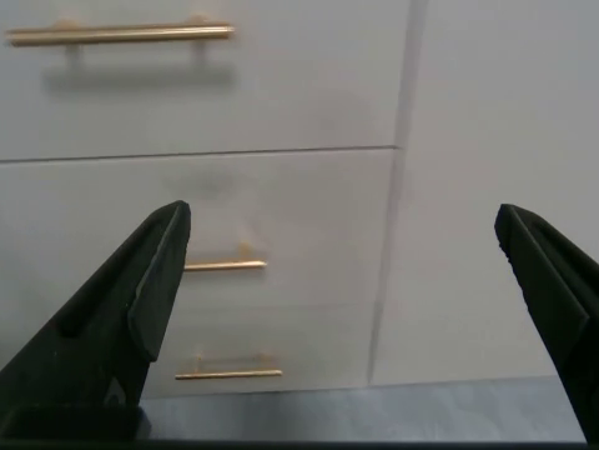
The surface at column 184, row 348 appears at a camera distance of 64.1 cm.
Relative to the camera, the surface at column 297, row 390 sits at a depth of 75.2 cm.
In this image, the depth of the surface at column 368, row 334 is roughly 64.7 cm.
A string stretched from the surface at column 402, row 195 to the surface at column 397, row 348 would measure 34.8 cm.
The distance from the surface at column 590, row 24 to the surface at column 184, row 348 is 63.5 cm.
